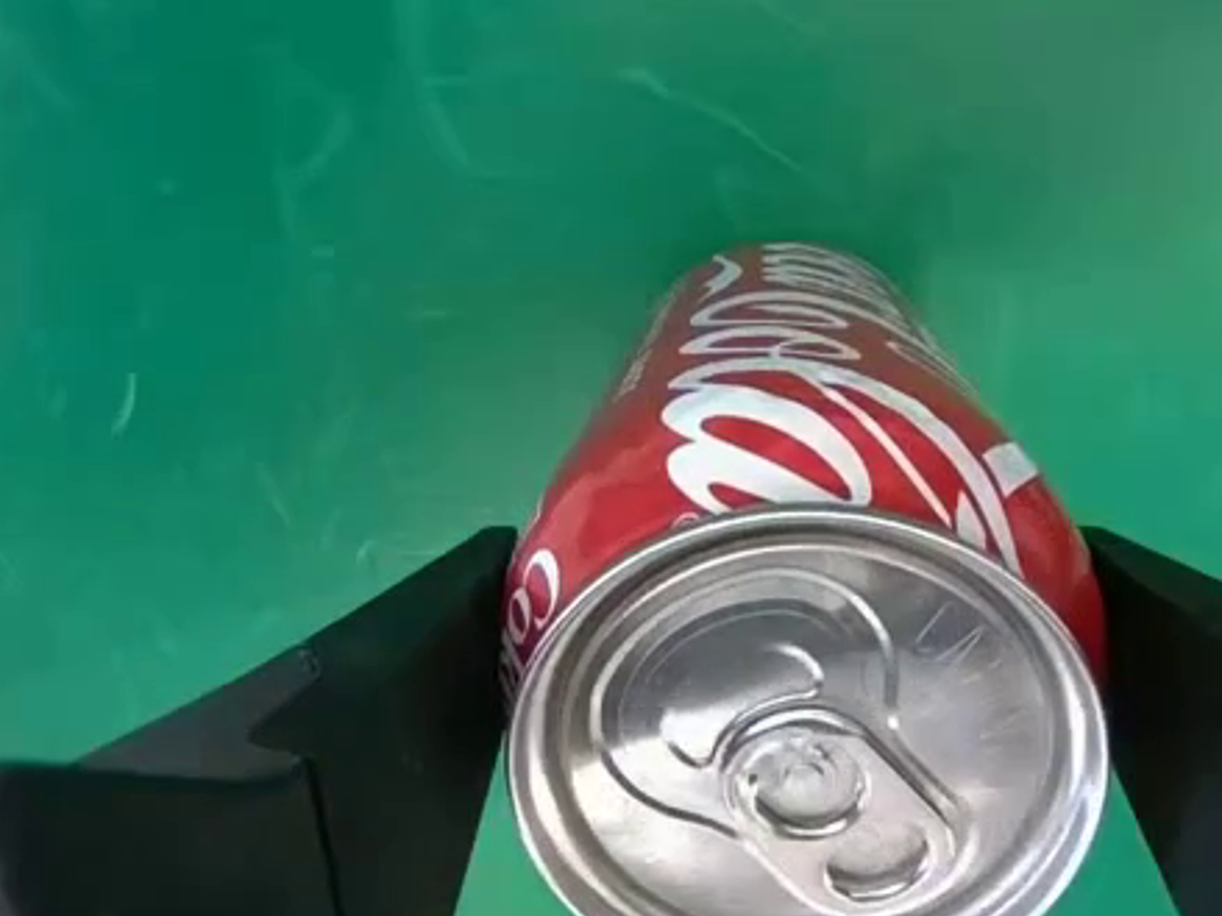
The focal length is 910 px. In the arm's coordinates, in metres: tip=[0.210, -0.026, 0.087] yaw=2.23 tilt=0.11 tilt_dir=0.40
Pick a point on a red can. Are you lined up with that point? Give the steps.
Red can: pixel (803, 622)
Going straight down, the gripper lands at: (820, 583)
Offset right in the picture ~ -0.003 m
Offset up in the picture ~ 0.014 m, ignoring height (the point only appears below the landing spot because of the viewpoint)
Picture right, in the arm's axes = (cos(yaw), sin(yaw)) = (cos(2.23), sin(2.23)) = (-0.612, 0.790)
Picture up, in the arm's axes = (-sin(yaw), cos(yaw)) = (-0.790, -0.612)
Move = offset right * picture right + offset up * picture up = -0.003 * (-0.612, 0.790) + 0.014 * (-0.790, -0.612) = (-0.009, -0.011) m
Goal = tip + move = (0.210, -0.026) + (-0.009, -0.011) = (0.201, -0.037) m
Distance to move = sqrt((-0.009)**2 + (-0.011)**2) = 0.014 m
Lined up (within 0.02 m)? 0.014 < 0.02, so yes
